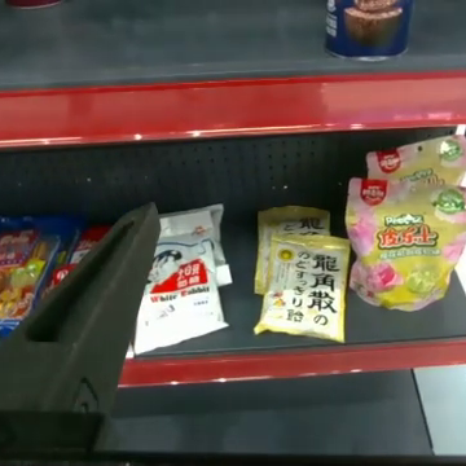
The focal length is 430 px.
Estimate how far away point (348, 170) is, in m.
0.759
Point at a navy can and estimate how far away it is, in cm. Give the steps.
Location: (366, 26)
Endpoints: (325, 29), (408, 29)
Size in pixels = 408 - 325 = 83 px
Physical size ~ 6.2 cm
Distance = focal length * physical size / size in pixels = 430 * 6.2 / 83 = 32.1 cm
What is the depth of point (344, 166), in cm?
75.2
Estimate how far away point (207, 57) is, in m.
0.352
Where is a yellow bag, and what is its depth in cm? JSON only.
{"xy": [308, 291], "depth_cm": 66.6}
